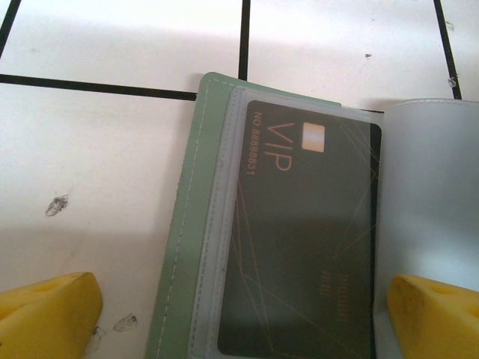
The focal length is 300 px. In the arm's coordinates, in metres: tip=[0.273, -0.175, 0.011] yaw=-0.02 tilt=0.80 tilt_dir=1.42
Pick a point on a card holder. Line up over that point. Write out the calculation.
Card holder: pixel (187, 247)
Where the gripper would land: (242, 288)
Gap right in the image ≈ -0.017 m
Gap up in the image ≈ 0.013 m
Image right, in the arm's axes = (cos(yaw), sin(yaw)) = (cos(-0.02), sin(-0.02)) = (1.000, -0.020)
Image up, in the arm's axes = (-sin(yaw), cos(yaw)) = (0.020, 1.000)
Move = gap right · image right + gap up · image up = -0.017 · (1.000, -0.020) + 0.013 · (0.020, 1.000) = (-0.017, 0.013) m
Goal = tip + move = (0.273, -0.175) + (-0.017, 0.013) = (0.256, -0.162) m
Distance to move = √((-0.017)² + 0.013²) = 0.021 m
Lined up before moving (within 0.02 m)? 0.021 ≥ 0.02, so no
